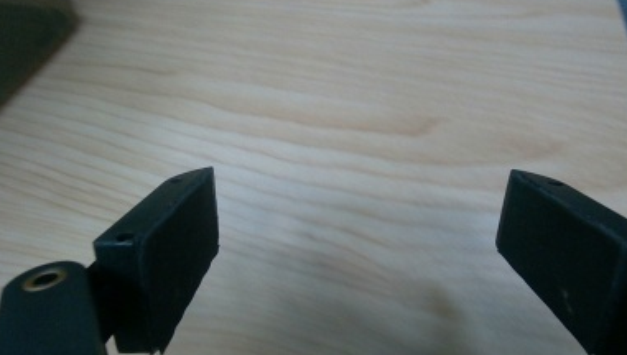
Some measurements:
Which lies at the greater depth: the spot at pixel 450,99 or the spot at pixel 301,4?
Answer: The spot at pixel 301,4.
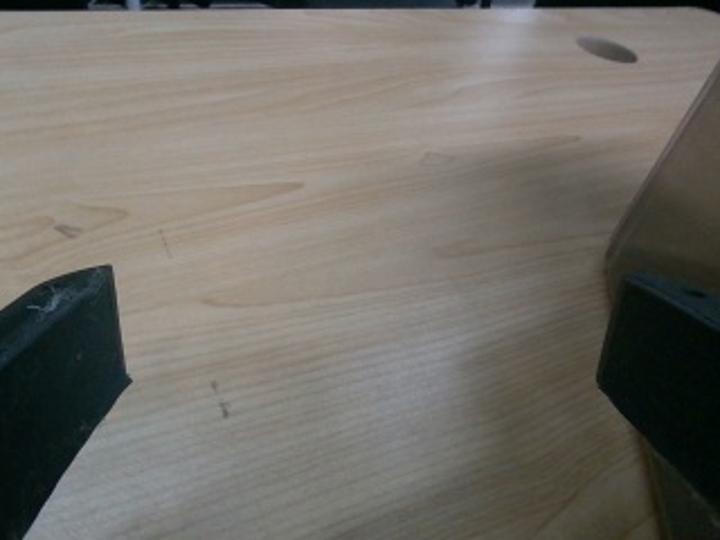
Which lies at the greater depth: the spot at pixel 169,385 or the spot at pixel 61,104?
Answer: The spot at pixel 61,104.
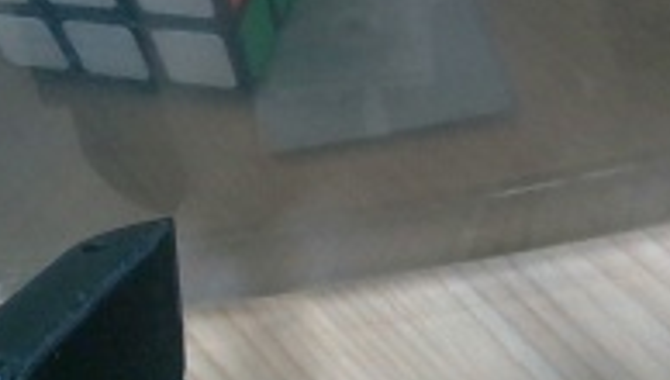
Which lies at the greater depth: the spot at pixel 29,378 or the spot at pixel 651,340?
Answer: The spot at pixel 651,340.
